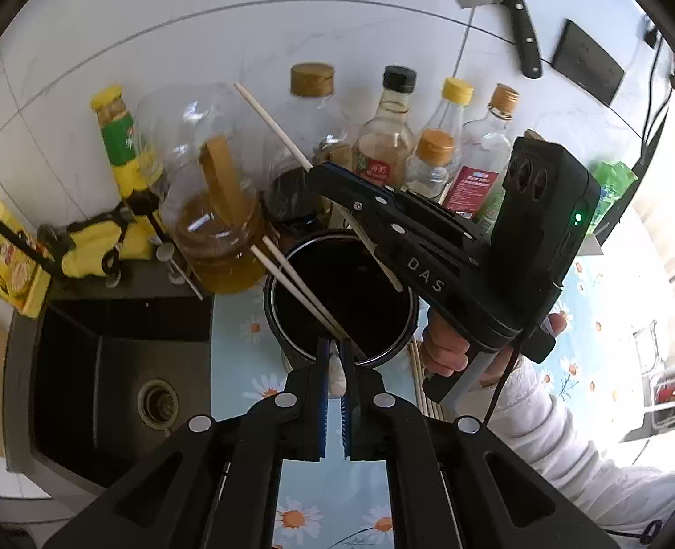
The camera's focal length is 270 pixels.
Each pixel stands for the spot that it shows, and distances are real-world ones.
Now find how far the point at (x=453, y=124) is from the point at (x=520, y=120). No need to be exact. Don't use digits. Sixteen centimetres.
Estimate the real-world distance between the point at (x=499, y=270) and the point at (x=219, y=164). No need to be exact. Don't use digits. Twenty-one centimetres.
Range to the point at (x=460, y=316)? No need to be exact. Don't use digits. Twelve centimetres.
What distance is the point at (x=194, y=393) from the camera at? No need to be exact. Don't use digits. Forty-five centimetres.
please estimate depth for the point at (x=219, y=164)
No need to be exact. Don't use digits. Nineteen centimetres.
